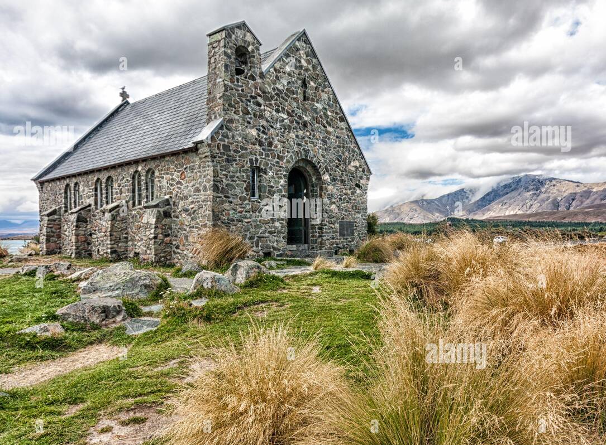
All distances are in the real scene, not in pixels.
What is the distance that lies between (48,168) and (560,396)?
94.1 ft

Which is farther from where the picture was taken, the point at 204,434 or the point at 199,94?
the point at 199,94

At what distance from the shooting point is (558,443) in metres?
2.33

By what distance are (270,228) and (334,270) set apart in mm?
4696

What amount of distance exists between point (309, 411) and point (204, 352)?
1.92 metres

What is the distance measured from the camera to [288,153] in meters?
15.7

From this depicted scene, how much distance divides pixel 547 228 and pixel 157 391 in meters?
7.22

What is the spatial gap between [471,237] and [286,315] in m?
3.61

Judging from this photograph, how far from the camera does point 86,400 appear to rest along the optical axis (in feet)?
11.5

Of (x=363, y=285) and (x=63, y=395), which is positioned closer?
(x=63, y=395)

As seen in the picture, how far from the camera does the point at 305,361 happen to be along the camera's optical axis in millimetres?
3191

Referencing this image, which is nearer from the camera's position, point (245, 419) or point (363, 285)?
point (245, 419)

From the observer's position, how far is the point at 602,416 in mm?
2846

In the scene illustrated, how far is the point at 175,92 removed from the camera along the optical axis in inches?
800

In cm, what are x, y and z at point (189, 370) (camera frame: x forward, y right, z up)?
(382, -118, -154)

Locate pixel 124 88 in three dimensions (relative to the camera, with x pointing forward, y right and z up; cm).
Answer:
(2582, -1233, 923)

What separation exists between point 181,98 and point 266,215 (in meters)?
8.81

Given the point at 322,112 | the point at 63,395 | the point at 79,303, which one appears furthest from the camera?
the point at 322,112

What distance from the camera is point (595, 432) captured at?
9.12ft

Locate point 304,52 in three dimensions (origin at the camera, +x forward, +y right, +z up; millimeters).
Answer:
(16525, 25, 7369)

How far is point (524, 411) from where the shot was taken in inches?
96.4

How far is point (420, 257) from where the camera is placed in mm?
7133

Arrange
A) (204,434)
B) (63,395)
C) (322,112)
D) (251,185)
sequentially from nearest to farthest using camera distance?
(204,434) < (63,395) < (251,185) < (322,112)
